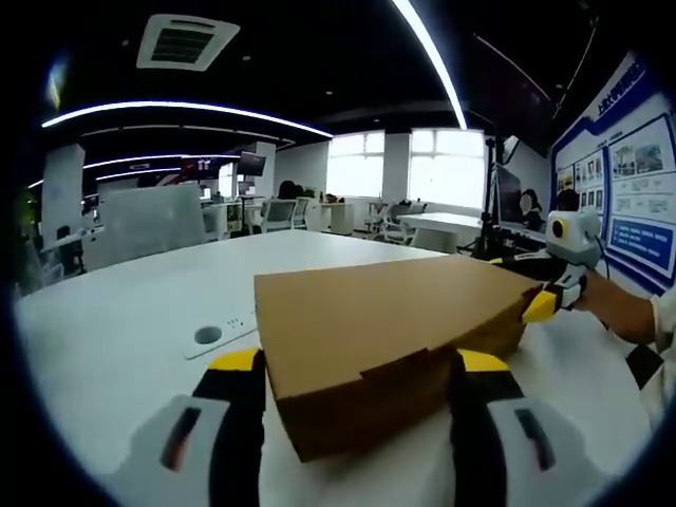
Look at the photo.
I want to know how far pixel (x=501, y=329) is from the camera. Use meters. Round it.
Looks like 0.15 m.
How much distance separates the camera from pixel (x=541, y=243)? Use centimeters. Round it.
Its depth is about 56 cm.
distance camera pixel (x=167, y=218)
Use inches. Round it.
Maybe 24 in.
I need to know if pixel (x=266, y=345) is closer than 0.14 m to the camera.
Yes
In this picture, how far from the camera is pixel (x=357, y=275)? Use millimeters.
Roughly 219 mm from the viewpoint.
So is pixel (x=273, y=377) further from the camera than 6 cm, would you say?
Yes
